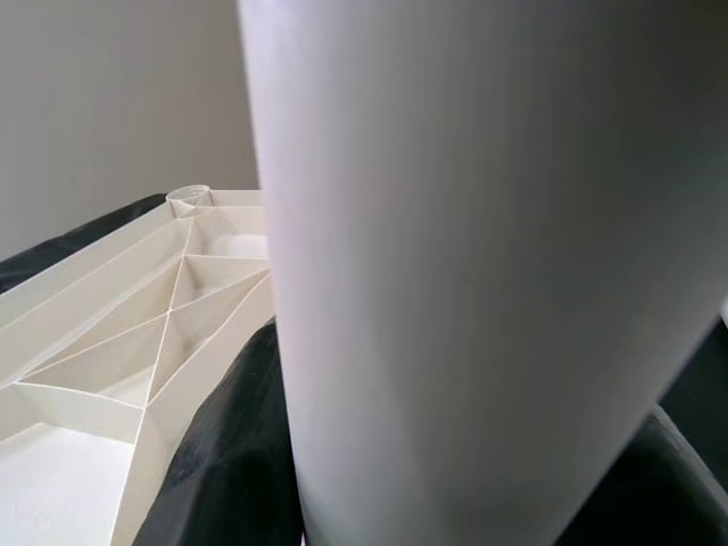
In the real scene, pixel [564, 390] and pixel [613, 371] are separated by 0.6 cm, point to point.
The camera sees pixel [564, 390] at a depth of 5.4 cm.
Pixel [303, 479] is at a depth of 6.1 cm.
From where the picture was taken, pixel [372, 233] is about 4.8 cm away.
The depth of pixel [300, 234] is 5.3 cm.
